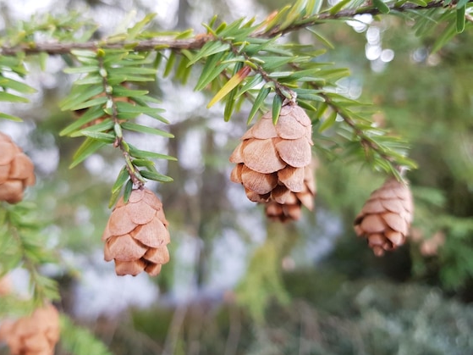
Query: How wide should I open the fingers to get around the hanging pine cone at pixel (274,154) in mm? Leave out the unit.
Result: 15
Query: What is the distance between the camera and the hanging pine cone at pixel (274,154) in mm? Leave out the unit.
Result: 112
